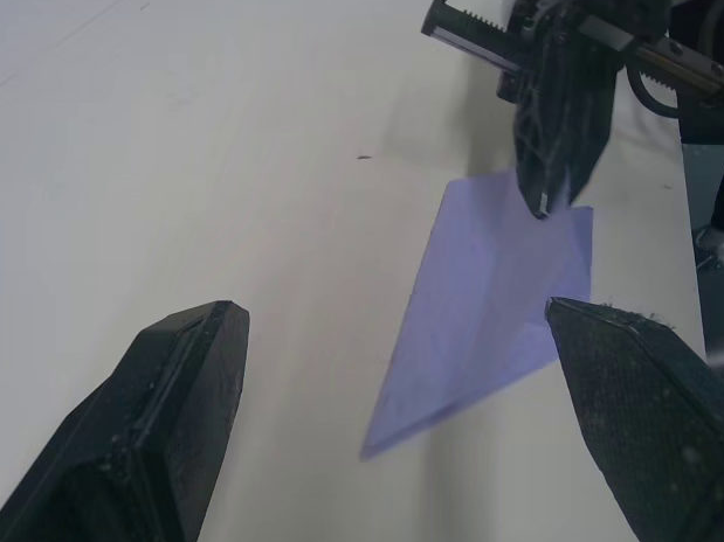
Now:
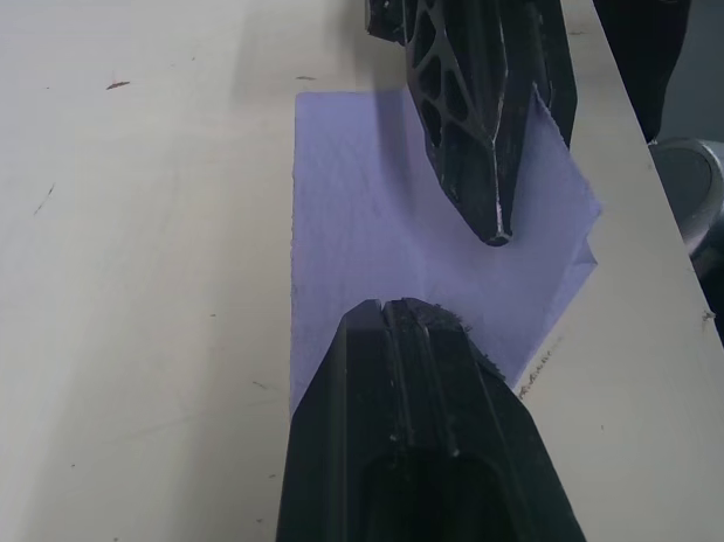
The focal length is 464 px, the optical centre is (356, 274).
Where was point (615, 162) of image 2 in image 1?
[677, 286]
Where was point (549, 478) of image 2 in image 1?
on the gripper
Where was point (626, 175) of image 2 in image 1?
[682, 296]
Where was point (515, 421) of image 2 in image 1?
on the gripper
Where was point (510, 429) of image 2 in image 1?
on the gripper
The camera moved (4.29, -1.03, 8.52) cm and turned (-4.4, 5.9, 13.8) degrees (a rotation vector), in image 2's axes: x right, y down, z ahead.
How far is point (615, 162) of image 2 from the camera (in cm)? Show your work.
Match in image 1: (677, 286)
Lens distortion: small
Corrected for the turn = (677, 286) rotated by (4.4, -5.9, -13.8) degrees = (603, 184)
Shift in y = 184 - 162 = 22 px
Pixels from centre = 184 - 274 = -90 px
Depth = (focal length * move down - pixels from centre * move ahead) / shift = (464 * (-1.03) - (-90) * 8.52) / 22 = (-477.92 - (-766.8)) / 22 = 288.88 / 22 = 13.1 cm
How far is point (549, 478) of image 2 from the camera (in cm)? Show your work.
Match in image 1: it moves with the camera, so can't triangulate
Estimated depth ≈ 5.7 cm
